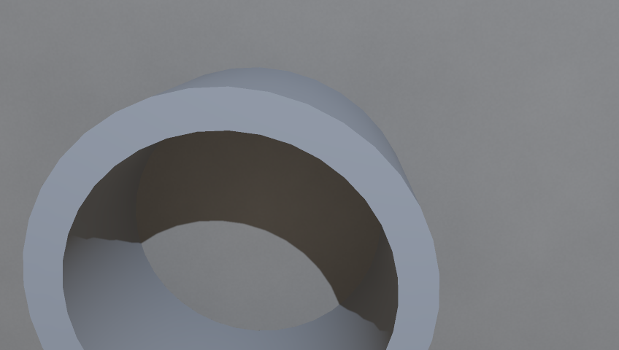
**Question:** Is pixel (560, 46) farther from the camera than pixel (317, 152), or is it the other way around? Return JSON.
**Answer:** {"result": "pixel (560, 46)"}

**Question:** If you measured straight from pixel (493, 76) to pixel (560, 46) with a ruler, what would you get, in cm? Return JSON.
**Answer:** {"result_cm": 2.0}

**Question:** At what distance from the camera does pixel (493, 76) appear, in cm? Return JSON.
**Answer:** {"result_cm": 15.6}

